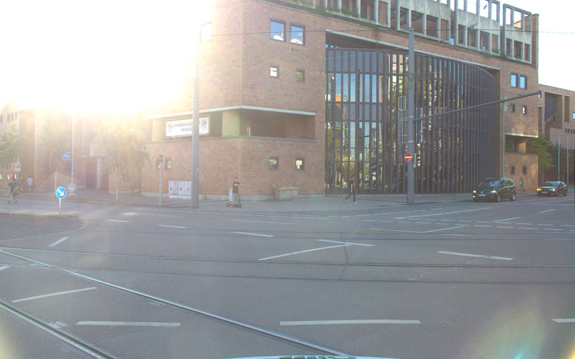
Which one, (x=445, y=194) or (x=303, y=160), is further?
(x=445, y=194)

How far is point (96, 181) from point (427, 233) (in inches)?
1983

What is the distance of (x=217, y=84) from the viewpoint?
36.3 m

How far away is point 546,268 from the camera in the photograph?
8.34 metres

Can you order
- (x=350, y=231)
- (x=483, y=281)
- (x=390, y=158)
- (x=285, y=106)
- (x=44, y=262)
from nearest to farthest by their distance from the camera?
(x=483, y=281)
(x=44, y=262)
(x=350, y=231)
(x=285, y=106)
(x=390, y=158)

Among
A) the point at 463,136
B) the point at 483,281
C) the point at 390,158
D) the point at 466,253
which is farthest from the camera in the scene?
the point at 463,136

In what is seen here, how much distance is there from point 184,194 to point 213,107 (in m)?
7.05

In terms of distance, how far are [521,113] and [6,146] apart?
54.9 metres

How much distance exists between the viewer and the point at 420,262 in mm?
8851

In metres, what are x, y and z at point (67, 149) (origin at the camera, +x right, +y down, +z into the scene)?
(-18.83, -2.14, 40.46)

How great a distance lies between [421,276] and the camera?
7592mm

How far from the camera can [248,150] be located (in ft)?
116

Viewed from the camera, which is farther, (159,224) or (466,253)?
(159,224)

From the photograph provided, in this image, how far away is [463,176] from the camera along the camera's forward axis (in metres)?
44.6

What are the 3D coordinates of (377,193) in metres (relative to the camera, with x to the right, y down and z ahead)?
(7.10, 1.36, 40.30)

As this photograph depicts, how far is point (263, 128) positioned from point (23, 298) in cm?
3719

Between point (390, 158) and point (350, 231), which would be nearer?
point (350, 231)

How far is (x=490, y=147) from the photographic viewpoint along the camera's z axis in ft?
162

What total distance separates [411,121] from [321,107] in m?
8.22

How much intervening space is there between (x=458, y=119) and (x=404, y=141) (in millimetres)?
12365

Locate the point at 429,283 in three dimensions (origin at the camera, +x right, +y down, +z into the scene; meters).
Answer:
(2.02, 1.50, 7.09)

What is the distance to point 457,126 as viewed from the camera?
4380 cm

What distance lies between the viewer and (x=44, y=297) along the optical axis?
244 inches
